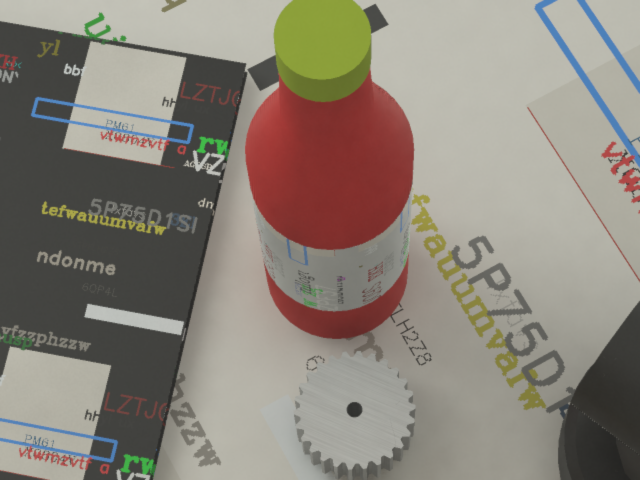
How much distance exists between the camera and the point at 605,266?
785mm

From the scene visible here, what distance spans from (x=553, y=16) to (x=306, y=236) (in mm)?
220

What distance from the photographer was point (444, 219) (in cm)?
79.4

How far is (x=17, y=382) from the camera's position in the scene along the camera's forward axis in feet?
2.509

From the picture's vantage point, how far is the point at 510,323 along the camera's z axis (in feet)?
2.551

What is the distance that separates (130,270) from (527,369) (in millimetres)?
171

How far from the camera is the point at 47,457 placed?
754mm

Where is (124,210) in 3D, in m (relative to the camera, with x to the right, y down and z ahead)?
(-0.083, -0.013, 0.789)

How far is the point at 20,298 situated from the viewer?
0.777m

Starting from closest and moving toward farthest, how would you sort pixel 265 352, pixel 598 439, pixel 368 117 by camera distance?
pixel 368 117
pixel 598 439
pixel 265 352

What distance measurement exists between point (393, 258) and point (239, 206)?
110mm

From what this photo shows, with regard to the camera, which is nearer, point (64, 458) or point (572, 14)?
point (64, 458)

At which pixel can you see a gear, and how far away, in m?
(348, 399), 0.744 m

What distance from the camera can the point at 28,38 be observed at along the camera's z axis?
0.816 meters

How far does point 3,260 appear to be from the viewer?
2.568ft

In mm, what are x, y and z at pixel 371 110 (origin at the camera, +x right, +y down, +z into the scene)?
(17, -43, 613)

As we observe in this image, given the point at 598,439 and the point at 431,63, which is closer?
the point at 598,439

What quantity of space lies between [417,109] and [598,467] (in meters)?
0.183
